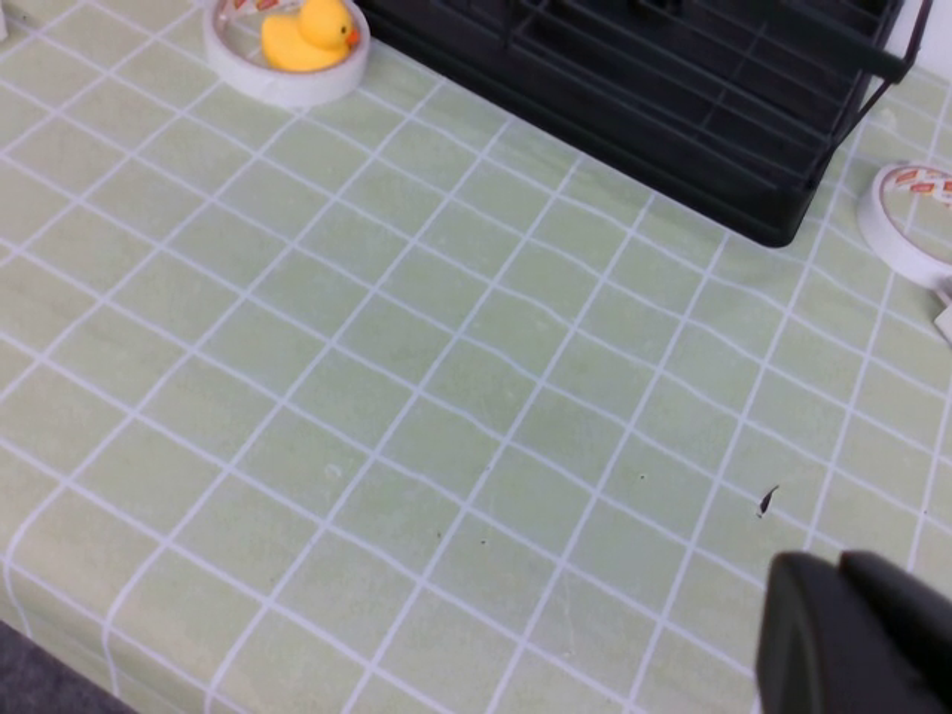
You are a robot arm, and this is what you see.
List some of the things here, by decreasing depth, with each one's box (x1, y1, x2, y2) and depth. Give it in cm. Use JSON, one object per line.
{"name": "black dish rack", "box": [358, 0, 931, 247], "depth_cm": 52.8}
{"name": "white tape roll", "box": [857, 164, 952, 292], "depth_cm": 52.7}
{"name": "yellow rubber duck", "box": [262, 0, 360, 73], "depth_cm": 49.4}
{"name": "white tape roll", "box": [202, 0, 370, 109], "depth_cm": 49.2}

